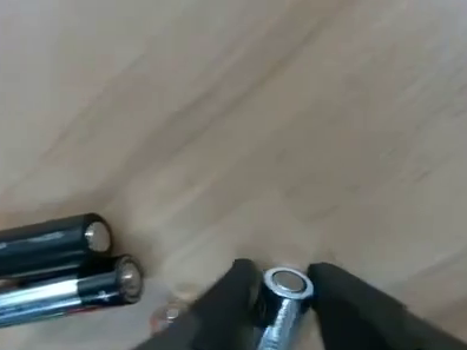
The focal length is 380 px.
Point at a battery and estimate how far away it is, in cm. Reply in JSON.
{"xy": [105, 285], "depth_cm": 10.2}
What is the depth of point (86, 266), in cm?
10.4
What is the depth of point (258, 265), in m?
0.106
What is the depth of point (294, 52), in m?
0.083
